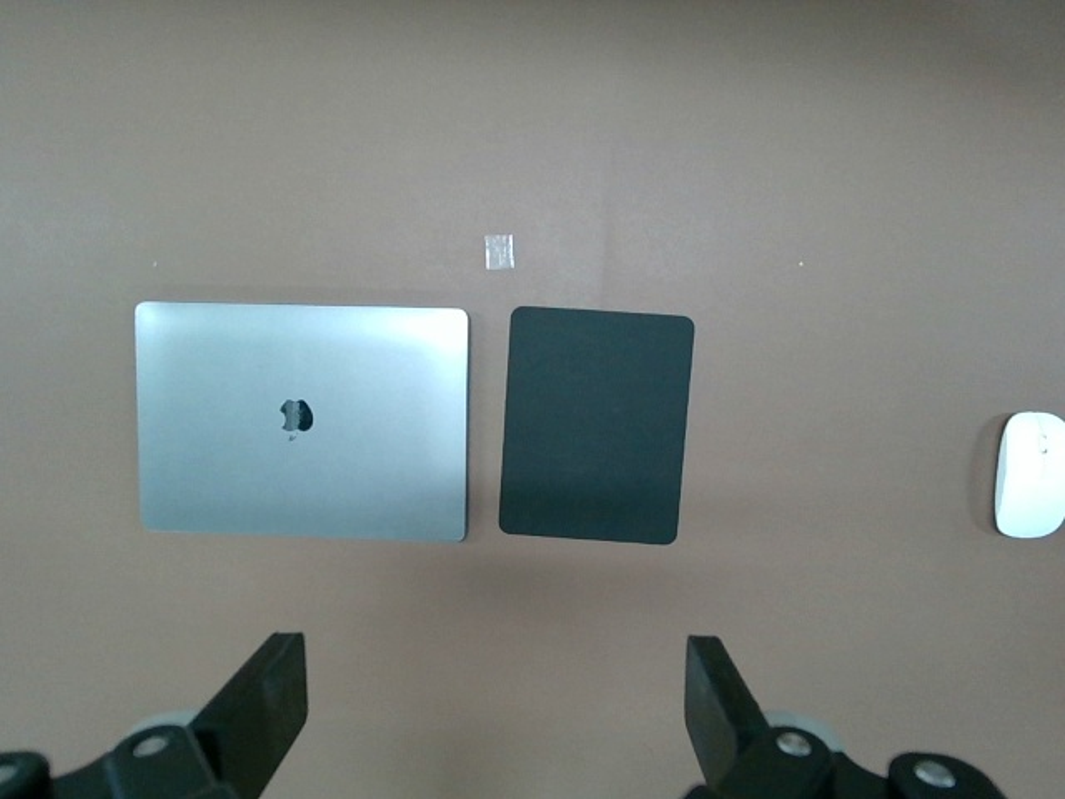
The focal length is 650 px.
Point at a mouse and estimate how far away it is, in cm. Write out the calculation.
Position in the image: (1029, 483)
Edges: (1030, 411), (1030, 536)
Size in the image = 536 - 411 = 125 px
True size ~ 11.2 cm
Depth = focal length * true size / size in the image = 650 * 11.2 / 125 = 58.2 cm
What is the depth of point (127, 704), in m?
0.624
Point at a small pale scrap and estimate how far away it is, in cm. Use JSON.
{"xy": [496, 245], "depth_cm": 56.8}
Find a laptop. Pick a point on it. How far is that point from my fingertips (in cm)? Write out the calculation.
Where the fingertips would meet: pixel (497, 650), depth ~ 16.4 cm
Laptop: pixel (293, 420), depth ~ 57.9 cm
Ahead = object depth - fingertip depth = 57.9 - 16.4 = 41.5 cm
Right of the fingertips ~ -20.9 cm
Down from the fingertips ~ -5.0 cm
Distance = sqrt(ahead**2 + right**2 + down**2) = sqrt(41.5**2 + (-20.9)**2 + (-5.0)**2) = 46.7 cm
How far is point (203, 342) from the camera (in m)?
0.576
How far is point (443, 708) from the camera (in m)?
0.612
